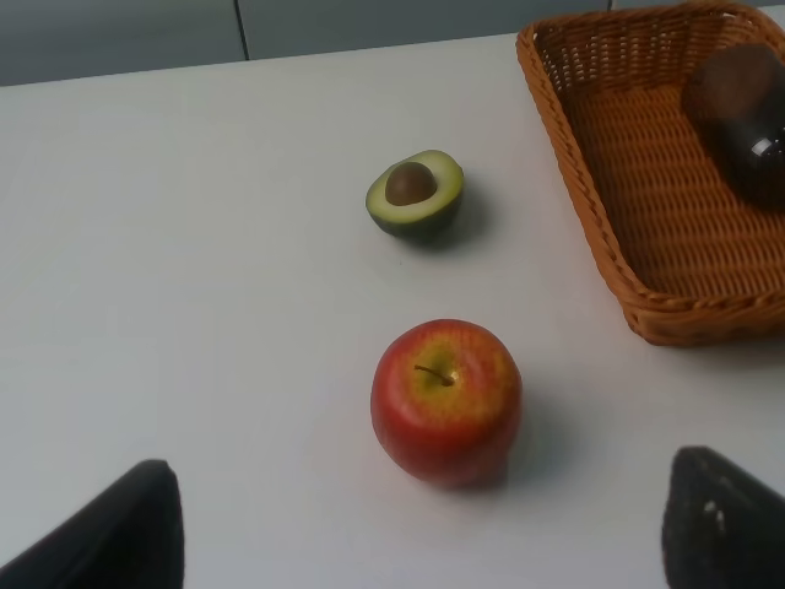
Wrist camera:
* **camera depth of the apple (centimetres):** 35.3
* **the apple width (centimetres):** 7.4
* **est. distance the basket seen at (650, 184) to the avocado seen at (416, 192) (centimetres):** 16.9
